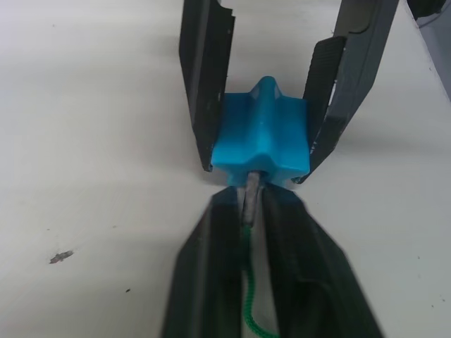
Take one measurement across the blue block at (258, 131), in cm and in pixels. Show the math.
Physical size ≈ 2.8 cm
Edges: (219, 132), (306, 130)
Size in pixels = √((306 - 219)² + (132 - 130)²) = 87 px
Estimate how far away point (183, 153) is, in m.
0.109
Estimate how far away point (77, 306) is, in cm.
8.2
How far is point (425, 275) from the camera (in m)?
0.092
